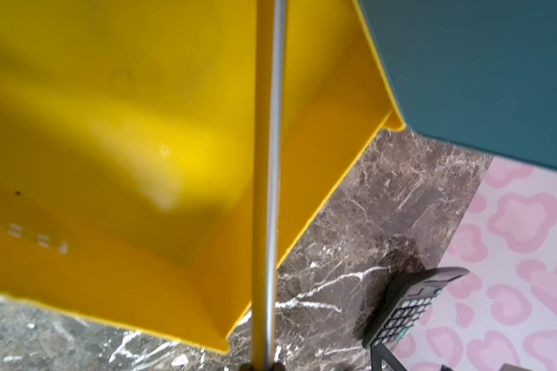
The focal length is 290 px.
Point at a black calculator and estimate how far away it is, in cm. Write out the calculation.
Location: (415, 307)
Opposite edges: (361, 341), (438, 267)
Size in the image = sqrt((438 - 361)^2 + (341 - 267)^2) = 107 px
Physical size: about 13.7 cm
Depth = focal length * physical size / size in the image = 290 * 13.7 / 107 = 37.1 cm
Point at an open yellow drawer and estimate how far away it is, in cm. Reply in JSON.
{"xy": [41, 117], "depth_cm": 12.0}
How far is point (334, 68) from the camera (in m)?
0.171
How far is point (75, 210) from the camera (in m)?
0.140
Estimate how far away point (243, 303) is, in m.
0.143
